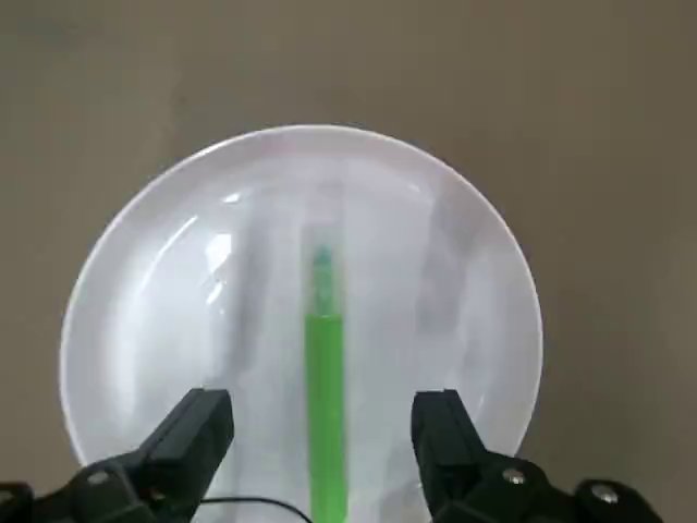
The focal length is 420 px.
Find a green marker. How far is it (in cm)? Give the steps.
Location: (325, 369)
Opposite edges: (307, 386), (343, 385)
Size in pixels = sqrt((343 - 307)**2 + (386 - 385)**2) = 36 px
True size ~ 1.5 cm
Depth = focal length * true size / size in pixels = 420 * 1.5 / 36 = 17.5 cm
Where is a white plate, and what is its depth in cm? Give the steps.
Location: (131, 295)
Opposite edges: (80, 274), (541, 361)
Size in pixels = sqrt((541 - 80)**2 + (361 - 274)**2) = 469 px
True size ~ 18.1 cm
Depth = focal length * true size / size in pixels = 420 * 18.1 / 469 = 16.2 cm
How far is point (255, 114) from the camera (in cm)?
16.4
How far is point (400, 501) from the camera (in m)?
0.19
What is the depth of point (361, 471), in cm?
18.3
